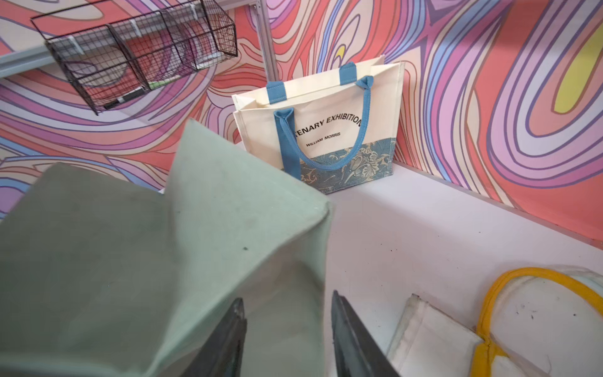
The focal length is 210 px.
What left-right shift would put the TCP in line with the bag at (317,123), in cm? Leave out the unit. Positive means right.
+4.9
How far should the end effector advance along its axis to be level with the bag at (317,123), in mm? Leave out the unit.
383
